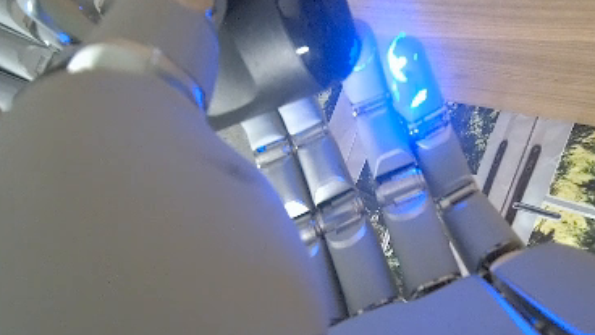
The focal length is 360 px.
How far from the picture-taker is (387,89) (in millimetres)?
133

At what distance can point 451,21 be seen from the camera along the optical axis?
0.344 metres

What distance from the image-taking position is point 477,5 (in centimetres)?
30.0

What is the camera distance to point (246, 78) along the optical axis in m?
0.126

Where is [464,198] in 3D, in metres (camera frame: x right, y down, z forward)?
(0.057, 0.009, 0.114)

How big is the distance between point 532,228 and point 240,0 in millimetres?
419

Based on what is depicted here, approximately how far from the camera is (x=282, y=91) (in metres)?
0.126

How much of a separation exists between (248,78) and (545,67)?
32.9 centimetres

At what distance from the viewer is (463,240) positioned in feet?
0.353

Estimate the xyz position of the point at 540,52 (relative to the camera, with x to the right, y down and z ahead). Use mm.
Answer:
(223, -98, 307)

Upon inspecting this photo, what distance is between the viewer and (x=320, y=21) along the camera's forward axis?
0.384 feet

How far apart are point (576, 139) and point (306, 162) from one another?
0.407 meters

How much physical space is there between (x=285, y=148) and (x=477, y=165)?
0.415 meters

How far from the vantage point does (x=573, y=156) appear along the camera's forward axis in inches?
14.95

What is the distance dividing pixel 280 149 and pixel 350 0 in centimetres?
32.4

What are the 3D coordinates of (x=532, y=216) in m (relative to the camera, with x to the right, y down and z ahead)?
(0.287, 0.053, 0.394)

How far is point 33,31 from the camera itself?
205 millimetres
